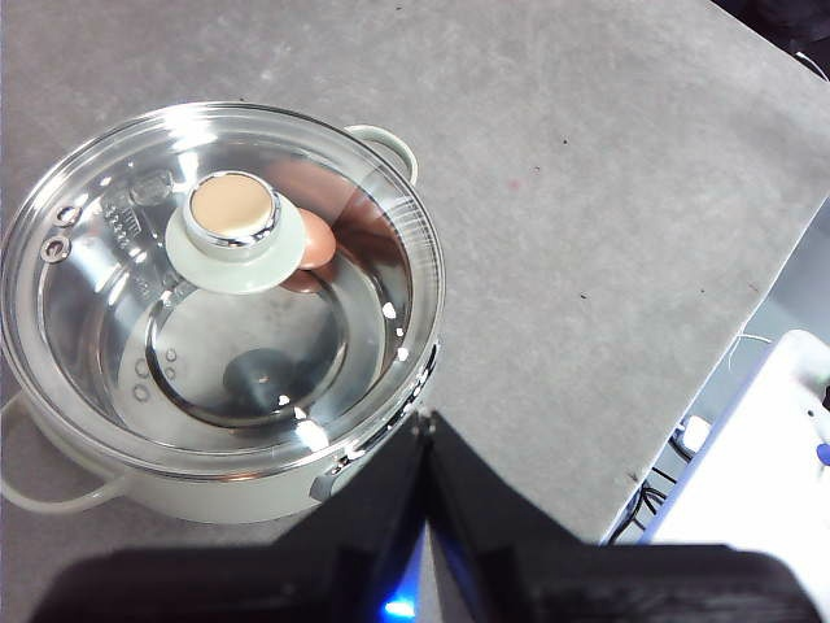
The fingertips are 31.9 centimeters off the table.
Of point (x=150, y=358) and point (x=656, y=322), point (x=150, y=358) is higher.
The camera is 44.7 centimeters above the table.
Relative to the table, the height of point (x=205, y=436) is 3.9 centimeters.
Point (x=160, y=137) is 14.1 centimeters above the table.
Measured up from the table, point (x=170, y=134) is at 14.1 centimeters.
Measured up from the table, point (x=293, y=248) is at 17.1 centimeters.
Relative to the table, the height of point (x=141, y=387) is 4.5 centimeters.
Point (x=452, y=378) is 0.0 centimeters above the table.
